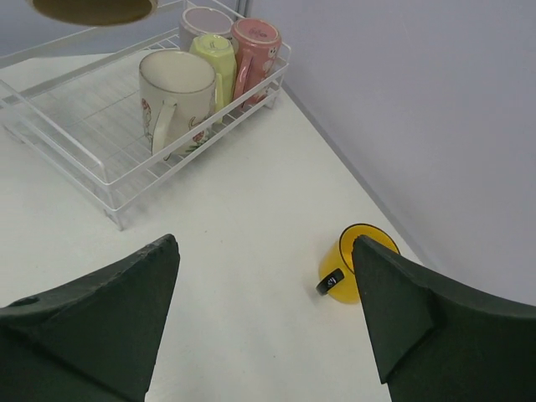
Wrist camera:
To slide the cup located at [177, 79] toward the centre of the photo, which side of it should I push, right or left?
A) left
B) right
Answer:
A
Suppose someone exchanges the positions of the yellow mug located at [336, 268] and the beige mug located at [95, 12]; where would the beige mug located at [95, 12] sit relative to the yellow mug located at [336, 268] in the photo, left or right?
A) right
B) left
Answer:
A
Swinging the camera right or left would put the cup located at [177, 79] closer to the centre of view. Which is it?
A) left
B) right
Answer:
A
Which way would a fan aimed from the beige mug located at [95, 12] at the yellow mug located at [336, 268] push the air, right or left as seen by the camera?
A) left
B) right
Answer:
B
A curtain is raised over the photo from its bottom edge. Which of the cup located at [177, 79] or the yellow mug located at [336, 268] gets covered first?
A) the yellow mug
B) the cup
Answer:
A
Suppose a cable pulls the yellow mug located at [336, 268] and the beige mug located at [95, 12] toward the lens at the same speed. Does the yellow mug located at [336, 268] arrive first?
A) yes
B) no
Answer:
B
